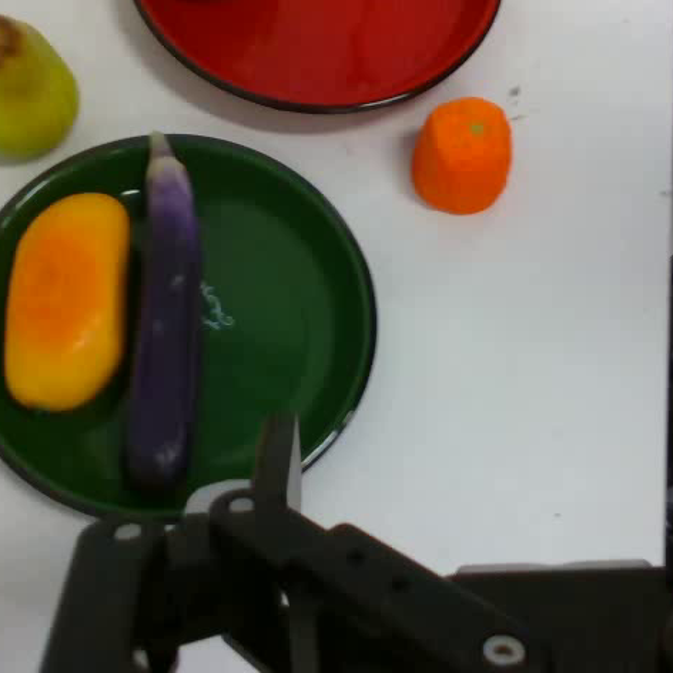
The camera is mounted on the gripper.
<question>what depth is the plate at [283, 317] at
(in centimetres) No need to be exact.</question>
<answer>49 centimetres or so.</answer>
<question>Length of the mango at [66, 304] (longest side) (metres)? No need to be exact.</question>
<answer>Estimated 0.12 metres.</answer>
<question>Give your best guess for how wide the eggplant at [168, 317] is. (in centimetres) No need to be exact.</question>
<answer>Around 3 centimetres across.</answer>
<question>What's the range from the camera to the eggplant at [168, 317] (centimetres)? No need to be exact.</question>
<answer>Roughly 45 centimetres from the viewpoint.</answer>
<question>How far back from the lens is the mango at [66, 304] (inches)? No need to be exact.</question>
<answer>The depth is 17 inches.</answer>
